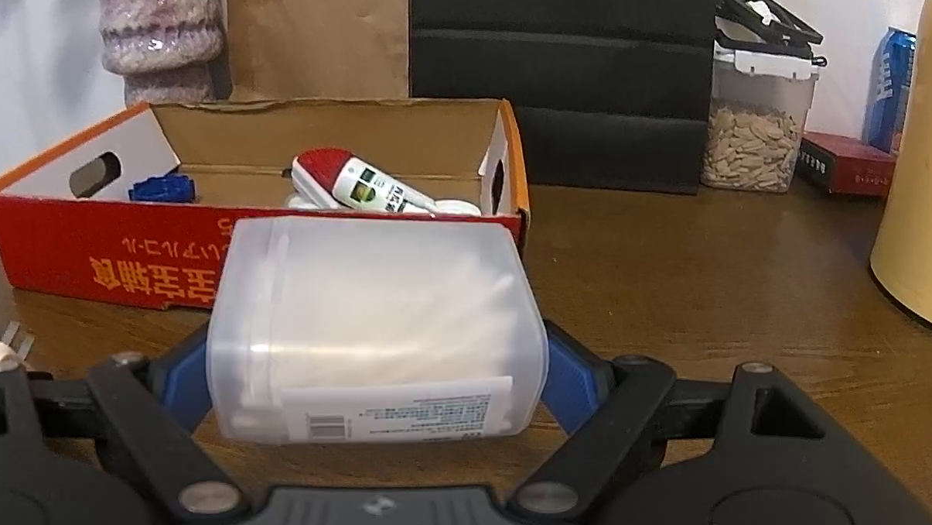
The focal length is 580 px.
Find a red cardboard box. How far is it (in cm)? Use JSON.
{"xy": [109, 245], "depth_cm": 29.3}
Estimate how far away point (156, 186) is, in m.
0.437
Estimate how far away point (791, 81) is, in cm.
39.0
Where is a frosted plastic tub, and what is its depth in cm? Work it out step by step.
Pixel: (373, 324)
Opposite edges: (208, 331), (545, 325)
Size in the image = √((545 - 208)² + (331 - 325)²) = 337 px
True size ≈ 7.5 cm
Distance from the camera = focal length × true size / size in the image = 580 × 7.5 / 337 = 12.9 cm
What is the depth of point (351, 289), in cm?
13.2
